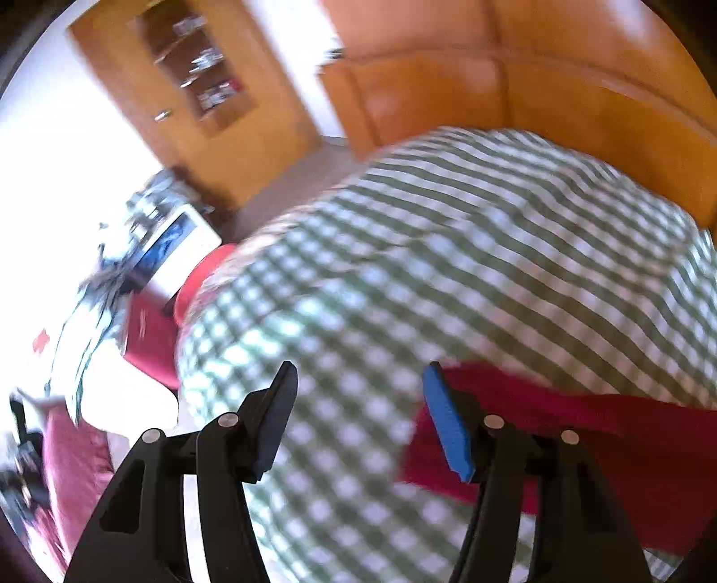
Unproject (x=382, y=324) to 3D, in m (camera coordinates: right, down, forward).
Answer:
(0.021, 0.020, 0.235)

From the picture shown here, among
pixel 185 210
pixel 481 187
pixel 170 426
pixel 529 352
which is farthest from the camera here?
pixel 185 210

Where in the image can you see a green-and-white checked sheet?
(448, 251)

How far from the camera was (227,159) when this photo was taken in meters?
1.461

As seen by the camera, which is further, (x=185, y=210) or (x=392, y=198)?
(x=185, y=210)

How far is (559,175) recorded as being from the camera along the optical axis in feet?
0.796

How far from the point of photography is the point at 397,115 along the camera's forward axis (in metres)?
0.563

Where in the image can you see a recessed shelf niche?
(202, 76)

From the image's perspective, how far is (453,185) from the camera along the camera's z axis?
0.949 feet

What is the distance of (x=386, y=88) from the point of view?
515 millimetres

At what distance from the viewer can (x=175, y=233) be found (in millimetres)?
1220

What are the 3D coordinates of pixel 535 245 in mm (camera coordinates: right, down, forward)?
(167, -51, 217)

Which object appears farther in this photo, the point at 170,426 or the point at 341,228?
the point at 170,426

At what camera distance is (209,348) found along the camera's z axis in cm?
27.6

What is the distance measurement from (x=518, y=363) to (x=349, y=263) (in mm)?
187

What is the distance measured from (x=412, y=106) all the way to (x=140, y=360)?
1.217 meters

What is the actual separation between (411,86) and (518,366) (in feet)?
1.928

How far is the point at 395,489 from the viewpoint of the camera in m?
0.155

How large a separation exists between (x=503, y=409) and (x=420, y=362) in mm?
74
